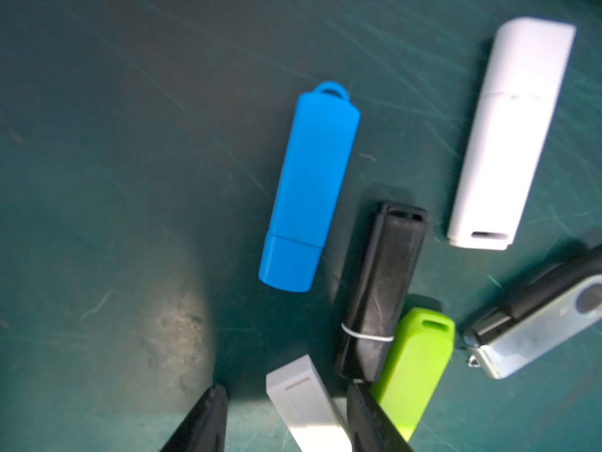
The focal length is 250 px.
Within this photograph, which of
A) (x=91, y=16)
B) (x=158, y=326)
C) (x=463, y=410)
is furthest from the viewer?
(x=463, y=410)

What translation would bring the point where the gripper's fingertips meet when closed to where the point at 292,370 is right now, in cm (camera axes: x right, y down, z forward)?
(0.1, -0.6, -0.4)

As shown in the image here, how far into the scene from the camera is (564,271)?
90 mm

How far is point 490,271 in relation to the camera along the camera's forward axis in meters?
0.092

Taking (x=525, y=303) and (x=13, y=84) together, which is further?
(x=525, y=303)

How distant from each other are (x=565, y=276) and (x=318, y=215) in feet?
0.286

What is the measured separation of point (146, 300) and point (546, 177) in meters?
0.136

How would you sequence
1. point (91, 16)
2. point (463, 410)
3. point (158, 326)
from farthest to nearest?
point (463, 410), point (158, 326), point (91, 16)

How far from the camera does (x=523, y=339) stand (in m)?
0.089

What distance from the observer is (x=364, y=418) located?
0.236 ft

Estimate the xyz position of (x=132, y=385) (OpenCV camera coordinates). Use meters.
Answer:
(-0.062, 0.055, 0.088)

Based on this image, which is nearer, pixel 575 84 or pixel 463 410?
pixel 575 84

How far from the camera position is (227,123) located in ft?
0.236

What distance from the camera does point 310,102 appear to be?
67mm

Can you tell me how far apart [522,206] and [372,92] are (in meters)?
0.056

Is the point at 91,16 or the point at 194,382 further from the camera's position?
the point at 194,382

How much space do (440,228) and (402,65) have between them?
0.158ft

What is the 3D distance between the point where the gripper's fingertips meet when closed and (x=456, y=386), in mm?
68

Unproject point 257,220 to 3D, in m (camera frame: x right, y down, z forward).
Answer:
(-0.014, -0.001, 0.079)

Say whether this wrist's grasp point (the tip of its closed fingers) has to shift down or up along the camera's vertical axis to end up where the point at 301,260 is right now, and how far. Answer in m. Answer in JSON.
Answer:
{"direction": "up", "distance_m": 0.044}

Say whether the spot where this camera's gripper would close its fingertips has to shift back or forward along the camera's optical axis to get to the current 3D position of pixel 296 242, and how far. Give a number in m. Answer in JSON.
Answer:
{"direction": "back", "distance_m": 0.017}

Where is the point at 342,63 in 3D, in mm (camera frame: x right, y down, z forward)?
(11, -42, 72)

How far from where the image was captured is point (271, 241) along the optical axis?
7.5cm

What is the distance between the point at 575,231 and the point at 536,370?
5.4 cm

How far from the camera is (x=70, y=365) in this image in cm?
8.3

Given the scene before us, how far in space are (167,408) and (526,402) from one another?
147mm

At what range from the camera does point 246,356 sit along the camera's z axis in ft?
0.294
